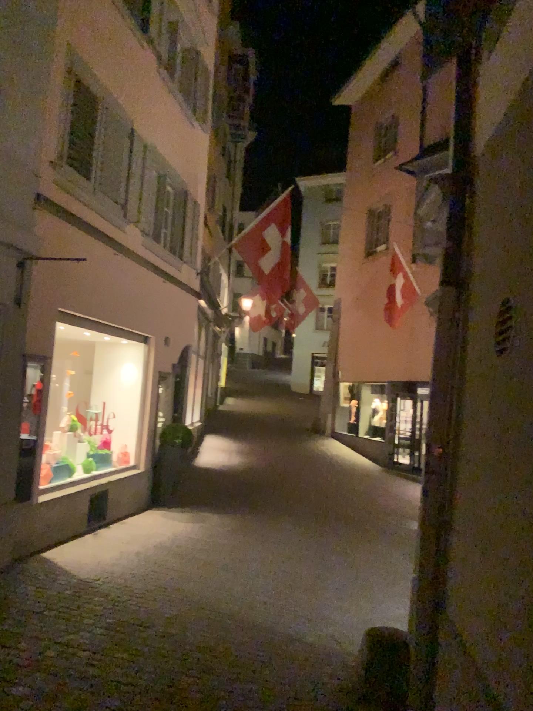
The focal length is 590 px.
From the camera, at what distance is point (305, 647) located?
4488 mm

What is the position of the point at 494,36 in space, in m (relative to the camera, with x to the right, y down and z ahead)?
(1.14, -1.56, 2.94)

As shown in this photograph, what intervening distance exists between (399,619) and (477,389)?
2861 millimetres

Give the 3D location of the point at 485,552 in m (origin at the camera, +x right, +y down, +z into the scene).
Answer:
(0.94, 0.87, 2.51)

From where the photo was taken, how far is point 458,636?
2.65 metres

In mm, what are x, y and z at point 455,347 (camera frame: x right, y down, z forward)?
(1044, -3, 3240)

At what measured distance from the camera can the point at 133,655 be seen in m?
4.09

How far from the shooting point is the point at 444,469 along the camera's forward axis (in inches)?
133

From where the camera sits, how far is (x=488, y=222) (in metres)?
3.12

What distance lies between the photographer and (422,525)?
3467mm

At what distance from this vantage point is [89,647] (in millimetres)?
4117

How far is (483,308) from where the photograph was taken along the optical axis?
304 cm

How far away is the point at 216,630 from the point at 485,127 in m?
4.05

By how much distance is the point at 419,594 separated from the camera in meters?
3.42
